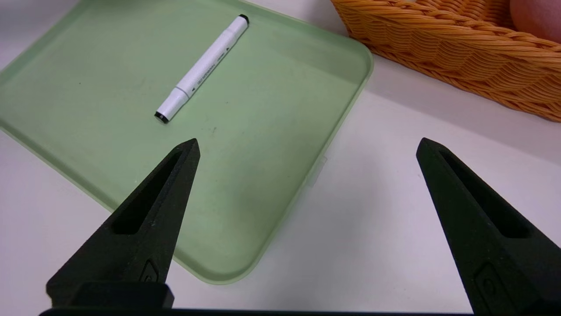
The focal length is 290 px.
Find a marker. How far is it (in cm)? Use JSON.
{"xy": [203, 67], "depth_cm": 29.6}
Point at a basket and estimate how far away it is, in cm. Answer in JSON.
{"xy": [450, 37], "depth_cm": 20.5}
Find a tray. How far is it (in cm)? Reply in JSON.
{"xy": [86, 86], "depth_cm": 32.2}
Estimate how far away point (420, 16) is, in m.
0.206
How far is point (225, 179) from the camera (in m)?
0.261
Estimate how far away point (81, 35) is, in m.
0.355
